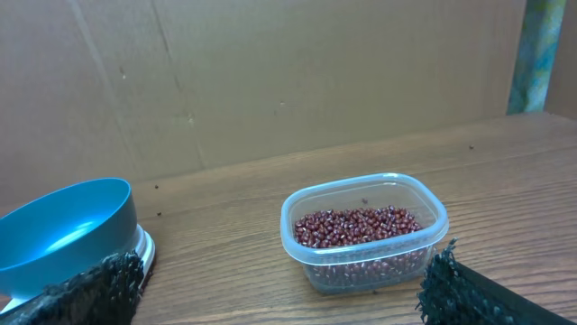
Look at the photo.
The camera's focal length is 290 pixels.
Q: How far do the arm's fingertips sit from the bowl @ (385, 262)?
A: 0.198 meters
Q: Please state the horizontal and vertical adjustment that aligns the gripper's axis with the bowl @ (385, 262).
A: right by 0.089 meters, then down by 0.120 meters
